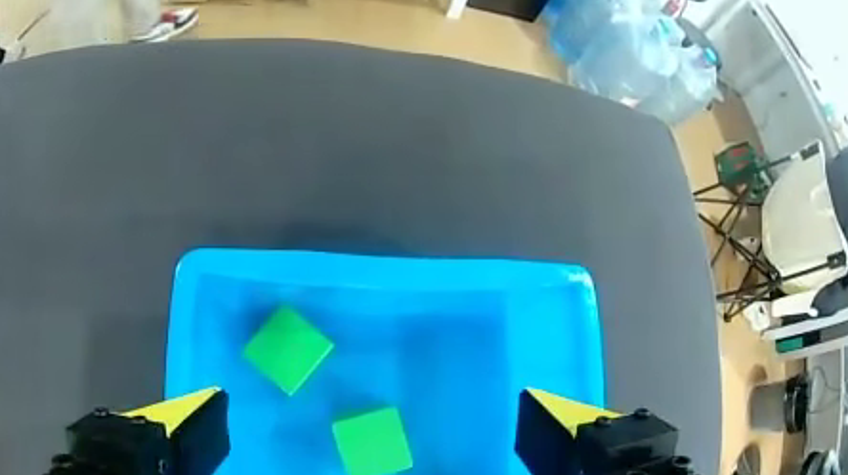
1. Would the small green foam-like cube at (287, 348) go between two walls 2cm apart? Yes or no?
No.
